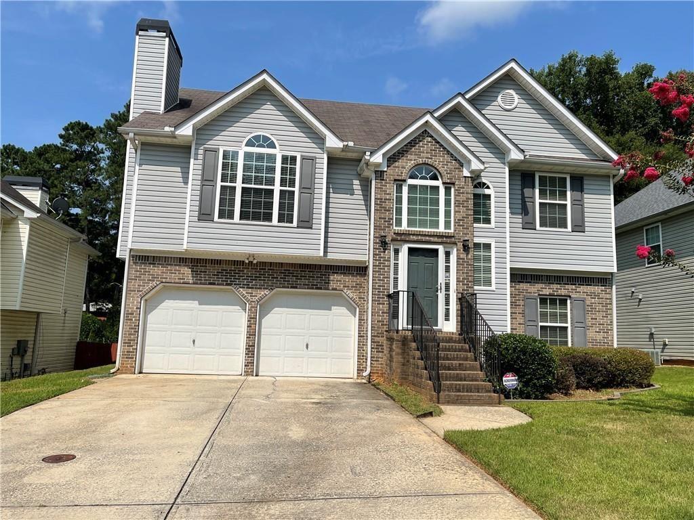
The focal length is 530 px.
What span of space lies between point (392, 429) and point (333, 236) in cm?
725

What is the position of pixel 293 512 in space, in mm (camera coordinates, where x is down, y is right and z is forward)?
(2129, -454, 4453)

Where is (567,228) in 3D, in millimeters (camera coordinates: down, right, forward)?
(-886, 6199, 14836)

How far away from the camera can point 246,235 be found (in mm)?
13117

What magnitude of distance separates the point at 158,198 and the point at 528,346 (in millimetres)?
9534

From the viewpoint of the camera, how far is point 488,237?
1404 centimetres

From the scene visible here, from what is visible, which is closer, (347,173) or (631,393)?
(631,393)

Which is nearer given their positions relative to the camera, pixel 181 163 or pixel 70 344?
pixel 181 163

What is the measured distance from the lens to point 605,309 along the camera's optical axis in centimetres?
1473

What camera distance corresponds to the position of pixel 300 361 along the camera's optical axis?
13633 millimetres

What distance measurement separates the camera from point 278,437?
687 centimetres

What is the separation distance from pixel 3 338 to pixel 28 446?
465 inches

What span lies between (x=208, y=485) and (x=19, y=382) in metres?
9.22

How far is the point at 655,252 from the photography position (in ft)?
28.2

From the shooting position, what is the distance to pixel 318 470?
5.54m

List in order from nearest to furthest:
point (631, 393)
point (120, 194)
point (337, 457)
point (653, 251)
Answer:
point (337, 457) → point (653, 251) → point (631, 393) → point (120, 194)

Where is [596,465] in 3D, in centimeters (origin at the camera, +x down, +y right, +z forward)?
(220, 267, 564)

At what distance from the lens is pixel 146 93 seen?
49.1 feet

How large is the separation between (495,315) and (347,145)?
5.79m

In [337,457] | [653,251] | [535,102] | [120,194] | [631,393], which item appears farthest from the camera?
[120,194]

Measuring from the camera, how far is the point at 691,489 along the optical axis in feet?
16.2

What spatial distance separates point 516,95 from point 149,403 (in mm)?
12746

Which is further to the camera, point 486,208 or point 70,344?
point 70,344
